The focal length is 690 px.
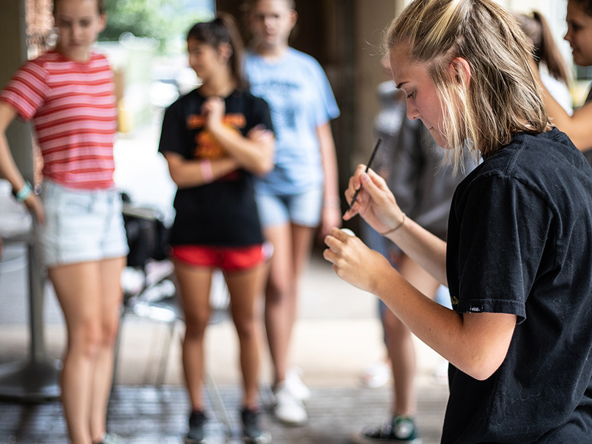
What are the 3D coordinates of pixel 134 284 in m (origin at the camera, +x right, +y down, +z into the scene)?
(-1.21, 0.47, 5.19)

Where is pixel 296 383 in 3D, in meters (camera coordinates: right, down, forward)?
(0.00, 0.77, 3.27)

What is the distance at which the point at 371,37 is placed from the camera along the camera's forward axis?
5.40 metres

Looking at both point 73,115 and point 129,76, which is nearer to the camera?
point 73,115

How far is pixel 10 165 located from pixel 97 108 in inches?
14.4

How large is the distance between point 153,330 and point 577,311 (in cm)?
352

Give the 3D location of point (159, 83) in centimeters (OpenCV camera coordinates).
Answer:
(-180, -182, 911)

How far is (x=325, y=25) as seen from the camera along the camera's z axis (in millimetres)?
6240

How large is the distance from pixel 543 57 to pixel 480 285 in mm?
1696

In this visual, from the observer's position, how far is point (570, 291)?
45.5 inches

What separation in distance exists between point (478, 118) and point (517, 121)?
0.07 meters

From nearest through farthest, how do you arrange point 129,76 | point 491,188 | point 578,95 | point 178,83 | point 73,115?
point 491,188 → point 73,115 → point 578,95 → point 178,83 → point 129,76

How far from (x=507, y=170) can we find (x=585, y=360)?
1.23 feet

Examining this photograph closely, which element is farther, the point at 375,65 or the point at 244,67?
the point at 375,65

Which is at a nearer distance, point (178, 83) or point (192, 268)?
point (192, 268)

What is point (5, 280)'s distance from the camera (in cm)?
530

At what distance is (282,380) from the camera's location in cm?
317

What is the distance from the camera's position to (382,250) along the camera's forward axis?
3.10 m

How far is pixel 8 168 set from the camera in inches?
96.0

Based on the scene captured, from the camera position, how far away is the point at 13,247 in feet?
17.9

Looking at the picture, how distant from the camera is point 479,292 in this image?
109 centimetres

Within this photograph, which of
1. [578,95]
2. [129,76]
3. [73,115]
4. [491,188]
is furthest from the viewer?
[129,76]

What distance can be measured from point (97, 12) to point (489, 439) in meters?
2.06
